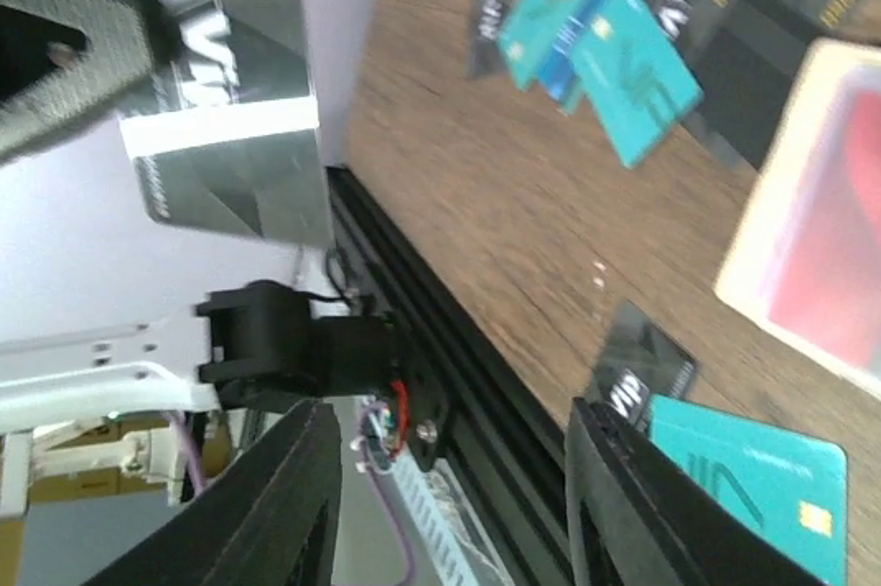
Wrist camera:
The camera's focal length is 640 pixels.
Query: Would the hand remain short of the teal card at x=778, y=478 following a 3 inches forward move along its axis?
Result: Yes.
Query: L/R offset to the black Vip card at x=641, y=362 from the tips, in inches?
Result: Best guess: 3.5 inches to the right.
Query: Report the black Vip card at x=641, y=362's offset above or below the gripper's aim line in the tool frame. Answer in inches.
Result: Move the gripper 4.8 inches down.
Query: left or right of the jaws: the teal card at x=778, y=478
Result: Looks like right.
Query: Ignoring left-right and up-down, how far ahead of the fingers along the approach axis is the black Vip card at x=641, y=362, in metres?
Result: Roughly 0.170 metres.
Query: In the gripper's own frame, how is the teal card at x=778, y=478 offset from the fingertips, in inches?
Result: It's 4.8 inches to the right, 4.7 inches down and 4.0 inches forward in the gripper's frame.
